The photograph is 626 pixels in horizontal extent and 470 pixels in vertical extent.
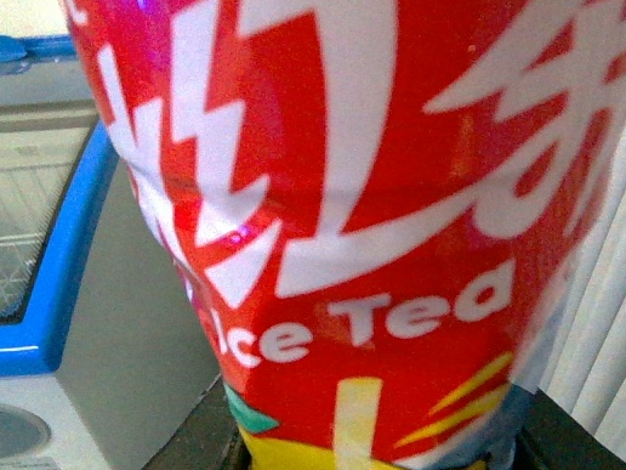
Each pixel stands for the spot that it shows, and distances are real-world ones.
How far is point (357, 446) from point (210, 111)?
45 millimetres

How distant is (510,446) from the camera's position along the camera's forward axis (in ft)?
0.227

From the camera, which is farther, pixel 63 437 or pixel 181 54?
pixel 63 437

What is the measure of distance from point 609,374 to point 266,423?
0.481 meters

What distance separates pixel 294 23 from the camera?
0.044 m

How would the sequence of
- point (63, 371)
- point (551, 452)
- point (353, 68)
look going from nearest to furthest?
point (353, 68), point (551, 452), point (63, 371)

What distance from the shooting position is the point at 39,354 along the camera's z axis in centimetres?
33.0

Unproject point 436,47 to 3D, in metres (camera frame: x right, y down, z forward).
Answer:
(0.011, -0.017, 0.044)

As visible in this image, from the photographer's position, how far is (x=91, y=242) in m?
0.421

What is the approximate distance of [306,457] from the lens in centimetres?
6.5

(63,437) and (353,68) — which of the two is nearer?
(353,68)

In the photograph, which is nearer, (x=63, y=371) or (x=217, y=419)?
(x=217, y=419)

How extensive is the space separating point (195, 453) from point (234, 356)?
0.048 ft

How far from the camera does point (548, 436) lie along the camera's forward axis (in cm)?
6.8

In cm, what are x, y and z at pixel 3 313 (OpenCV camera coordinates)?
(-22.4, 5.7, 35.1)

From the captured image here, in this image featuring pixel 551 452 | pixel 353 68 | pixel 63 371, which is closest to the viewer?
pixel 353 68

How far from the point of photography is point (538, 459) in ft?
0.215

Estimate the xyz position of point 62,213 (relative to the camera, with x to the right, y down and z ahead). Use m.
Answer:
(-0.220, -0.019, 0.426)

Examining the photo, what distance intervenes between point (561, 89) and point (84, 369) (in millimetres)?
412

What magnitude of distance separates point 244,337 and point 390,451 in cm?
2.4

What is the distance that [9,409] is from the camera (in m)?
0.352

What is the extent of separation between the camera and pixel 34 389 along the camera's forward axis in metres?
0.344

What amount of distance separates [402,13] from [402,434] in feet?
0.161
